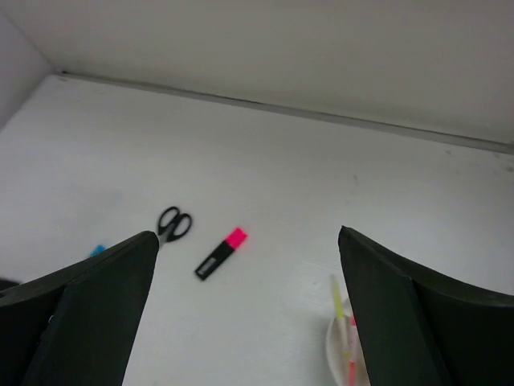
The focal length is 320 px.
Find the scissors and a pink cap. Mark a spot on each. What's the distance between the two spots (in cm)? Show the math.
Scissors: at (166, 231), depth ≈ 56.9 cm
Pink cap: at (238, 236), depth ≈ 53.6 cm
Offset across the image ≈ 13.1 cm
Depth offset = 56.9 - 53.6 = 3.3 cm
Distance = √(offset across the image² + depth offset²) = √(13.1² + 3.3²) = 13.5 cm
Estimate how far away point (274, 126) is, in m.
0.659
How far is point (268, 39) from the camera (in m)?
0.558
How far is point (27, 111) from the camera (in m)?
0.783
